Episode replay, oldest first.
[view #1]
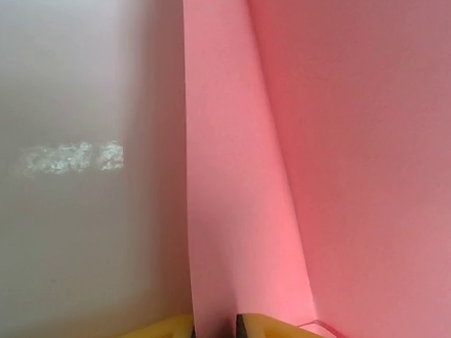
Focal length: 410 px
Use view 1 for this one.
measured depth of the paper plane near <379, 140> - 8.8 cm
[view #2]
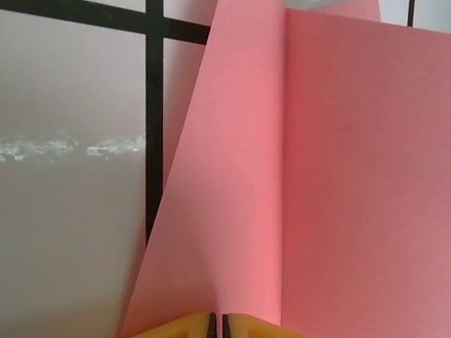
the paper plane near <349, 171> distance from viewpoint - 9.1 cm
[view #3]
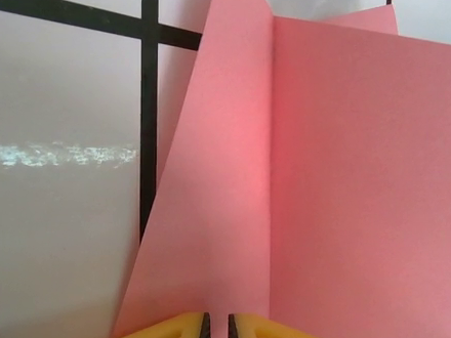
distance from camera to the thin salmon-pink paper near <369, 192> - 9.0 cm
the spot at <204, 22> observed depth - 9.1 cm
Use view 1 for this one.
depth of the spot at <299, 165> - 10.2 cm
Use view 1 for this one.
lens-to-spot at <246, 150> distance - 9.6 cm
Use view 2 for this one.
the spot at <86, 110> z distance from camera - 7.1 cm
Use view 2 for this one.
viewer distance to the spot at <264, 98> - 9.6 cm
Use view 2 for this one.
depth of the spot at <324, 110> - 9.3 cm
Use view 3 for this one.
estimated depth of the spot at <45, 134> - 6.9 cm
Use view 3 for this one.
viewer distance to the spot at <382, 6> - 13.4 cm
